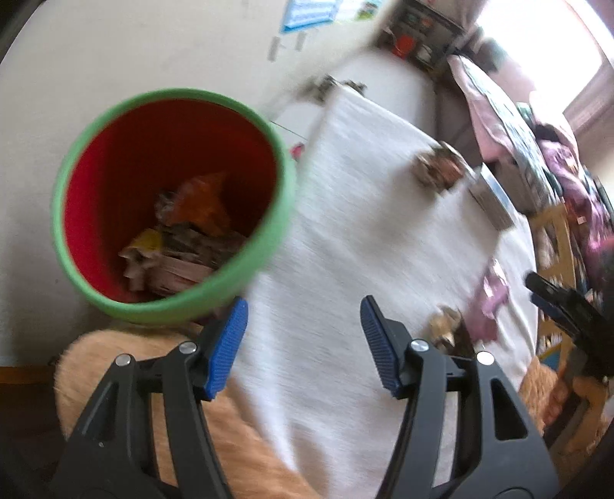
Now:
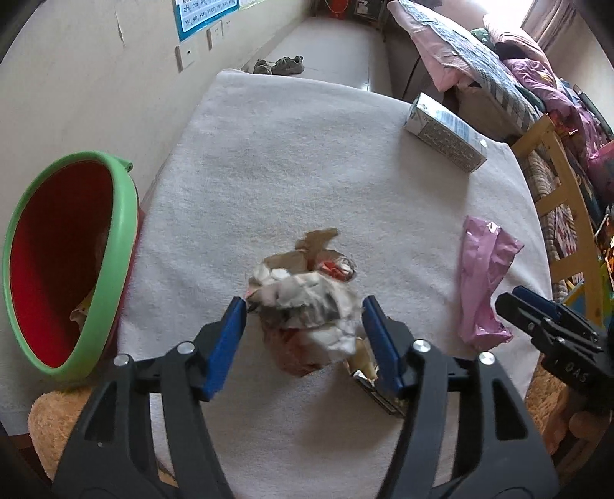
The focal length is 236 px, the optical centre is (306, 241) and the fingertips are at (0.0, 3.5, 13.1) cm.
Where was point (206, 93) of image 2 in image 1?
[332, 100]
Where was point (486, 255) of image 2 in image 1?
[496, 297]
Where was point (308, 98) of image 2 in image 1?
[411, 140]
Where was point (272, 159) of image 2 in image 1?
[389, 178]
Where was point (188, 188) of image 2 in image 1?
[333, 176]
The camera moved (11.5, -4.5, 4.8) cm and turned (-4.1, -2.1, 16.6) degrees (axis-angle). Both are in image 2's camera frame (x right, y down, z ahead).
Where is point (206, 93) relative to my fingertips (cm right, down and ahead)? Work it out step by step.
In image 1: (332, 100)
Lens distortion: too large to triangulate
Estimated depth ≈ 23.0 cm
Right of the camera ≈ -12.3 cm
Down from the camera ≈ -18.4 cm
Offset = (right, down, depth) − fingertips = (-12.3, -18.4, 23.0) − (0.0, 3.5, 13.1) = (-12.3, -21.9, 9.9) cm
Would the fingertips close on that exact spot? no
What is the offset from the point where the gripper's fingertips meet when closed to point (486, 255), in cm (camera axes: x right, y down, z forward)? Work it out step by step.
In image 1: (496, 297)
Lens distortion: too large to triangulate
Estimated depth ≈ 17.3 cm
Right of the camera ≈ 16.8 cm
Down from the camera ≈ 1.3 cm
Offset = (right, down, depth) − fingertips = (16.8, 1.3, 17.3) − (0.0, 3.5, 13.1) = (16.8, -2.2, 4.2) cm
Would the fingertips close on that exact spot? no
